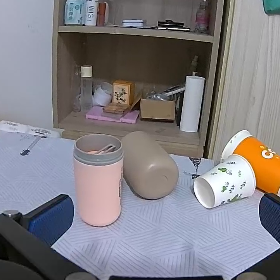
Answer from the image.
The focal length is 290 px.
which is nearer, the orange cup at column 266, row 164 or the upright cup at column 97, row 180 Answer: upright cup
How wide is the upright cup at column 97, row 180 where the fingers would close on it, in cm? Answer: 5.9
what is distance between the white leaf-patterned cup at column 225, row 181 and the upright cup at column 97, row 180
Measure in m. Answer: 0.190
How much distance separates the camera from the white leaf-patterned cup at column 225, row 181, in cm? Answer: 41.6
